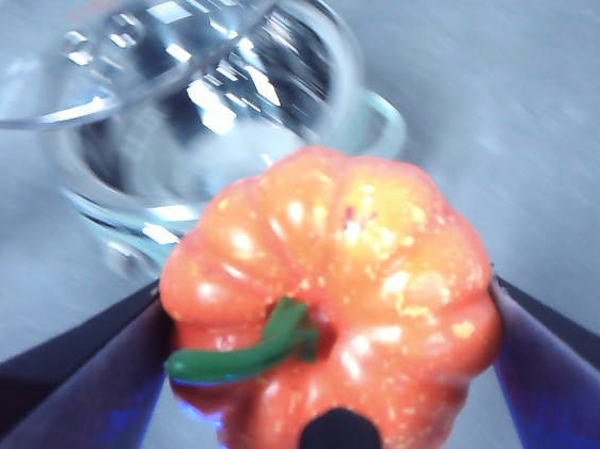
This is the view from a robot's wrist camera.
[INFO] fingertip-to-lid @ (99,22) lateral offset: Left by 7.6 in.
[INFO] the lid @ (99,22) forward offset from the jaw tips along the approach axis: 12.4 in.
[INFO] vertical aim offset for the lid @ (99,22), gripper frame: Up by 2.3 in.
